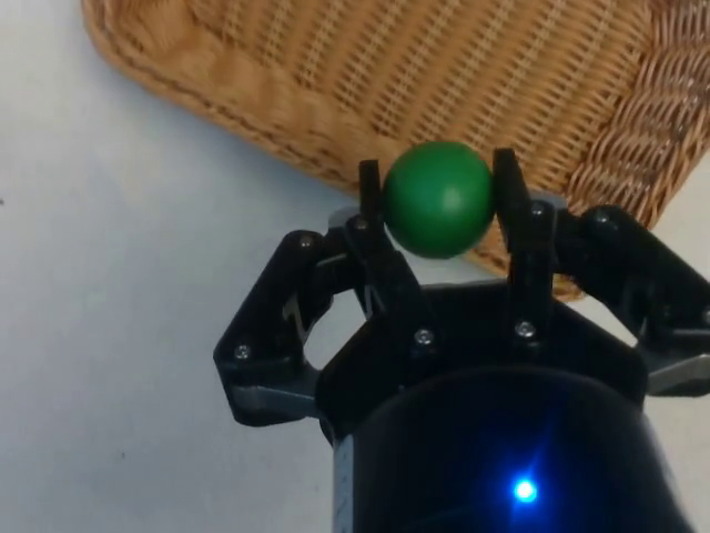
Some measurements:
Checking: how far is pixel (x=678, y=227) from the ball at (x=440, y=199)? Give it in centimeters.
My estimate is 28.5 cm.
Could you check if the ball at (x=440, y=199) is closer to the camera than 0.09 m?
no
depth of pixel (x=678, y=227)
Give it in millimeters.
Roughly 427 mm from the viewpoint.
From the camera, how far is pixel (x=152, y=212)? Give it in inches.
It's roughly 15.7 in from the lens.
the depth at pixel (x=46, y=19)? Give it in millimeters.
It's roughly 352 mm from the lens.
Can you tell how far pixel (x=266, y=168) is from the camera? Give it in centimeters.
The depth is 39.3 cm.
